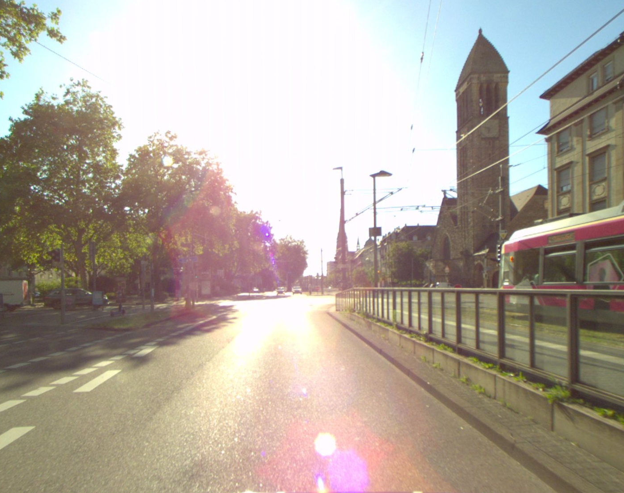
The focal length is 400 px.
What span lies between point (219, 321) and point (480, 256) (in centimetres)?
6826

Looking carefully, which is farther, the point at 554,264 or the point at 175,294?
the point at 175,294

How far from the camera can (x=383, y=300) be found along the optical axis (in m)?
10.7

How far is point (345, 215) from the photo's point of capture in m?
25.4

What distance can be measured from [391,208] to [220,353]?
1761 centimetres

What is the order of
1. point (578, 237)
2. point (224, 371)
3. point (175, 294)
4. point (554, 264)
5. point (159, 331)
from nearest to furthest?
point (224, 371) → point (578, 237) → point (554, 264) → point (159, 331) → point (175, 294)

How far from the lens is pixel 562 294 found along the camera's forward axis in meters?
12.7

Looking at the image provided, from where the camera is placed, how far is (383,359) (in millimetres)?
7974

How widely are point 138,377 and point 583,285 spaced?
39.3 feet

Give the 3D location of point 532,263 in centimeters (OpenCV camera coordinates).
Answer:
(765, 69, 1493)

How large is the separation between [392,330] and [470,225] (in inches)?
3024

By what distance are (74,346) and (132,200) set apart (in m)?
30.3

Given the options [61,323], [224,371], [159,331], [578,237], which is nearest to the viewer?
[224,371]

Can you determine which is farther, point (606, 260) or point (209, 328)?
point (209, 328)

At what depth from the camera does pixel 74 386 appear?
648 cm

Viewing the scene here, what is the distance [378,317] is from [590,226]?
640cm

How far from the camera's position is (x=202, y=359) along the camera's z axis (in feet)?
28.8

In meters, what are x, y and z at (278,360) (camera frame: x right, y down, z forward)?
(-0.77, 2.46, 8.43)

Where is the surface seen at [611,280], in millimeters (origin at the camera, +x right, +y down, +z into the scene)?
(7507, 918, 10877)

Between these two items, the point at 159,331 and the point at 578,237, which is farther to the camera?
the point at 159,331

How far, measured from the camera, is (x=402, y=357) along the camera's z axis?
25.8 feet

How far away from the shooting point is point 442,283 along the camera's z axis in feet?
267

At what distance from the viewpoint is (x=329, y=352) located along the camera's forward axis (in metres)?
9.29
